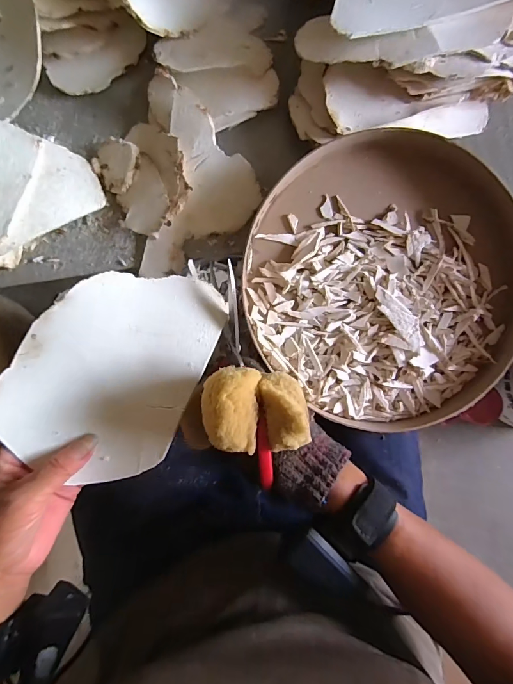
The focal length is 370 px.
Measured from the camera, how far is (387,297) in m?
0.394

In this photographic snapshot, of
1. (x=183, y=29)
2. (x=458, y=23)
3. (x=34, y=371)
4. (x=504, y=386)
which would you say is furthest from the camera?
(x=504, y=386)

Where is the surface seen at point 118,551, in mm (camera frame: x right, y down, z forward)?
(-141, 214, 396)

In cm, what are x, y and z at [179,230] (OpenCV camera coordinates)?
(-8.4, -12.3, 39.9)

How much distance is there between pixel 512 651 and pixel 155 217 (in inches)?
17.79

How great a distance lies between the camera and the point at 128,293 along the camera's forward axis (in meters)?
0.295

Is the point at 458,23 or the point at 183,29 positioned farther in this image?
the point at 183,29

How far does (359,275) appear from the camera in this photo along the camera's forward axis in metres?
0.399

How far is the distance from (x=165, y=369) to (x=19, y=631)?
21.0cm

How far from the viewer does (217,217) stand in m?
0.400

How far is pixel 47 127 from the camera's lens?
0.409m

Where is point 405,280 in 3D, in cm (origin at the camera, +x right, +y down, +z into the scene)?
(16.6, -7.0, 40.1)

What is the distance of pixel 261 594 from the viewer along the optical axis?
303 mm

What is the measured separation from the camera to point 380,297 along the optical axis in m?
0.395

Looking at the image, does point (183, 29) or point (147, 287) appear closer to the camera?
point (147, 287)

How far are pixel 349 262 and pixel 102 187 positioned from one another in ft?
0.937

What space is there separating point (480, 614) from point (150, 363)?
0.959ft

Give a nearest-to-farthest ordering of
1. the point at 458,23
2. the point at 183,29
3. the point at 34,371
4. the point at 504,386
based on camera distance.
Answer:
the point at 34,371, the point at 458,23, the point at 183,29, the point at 504,386

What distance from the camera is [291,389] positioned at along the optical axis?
277 mm

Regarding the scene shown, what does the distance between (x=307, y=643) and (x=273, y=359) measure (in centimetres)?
23.6

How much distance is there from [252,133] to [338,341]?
0.846 feet

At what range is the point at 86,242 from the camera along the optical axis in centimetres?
40.6

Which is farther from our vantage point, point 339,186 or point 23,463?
point 339,186
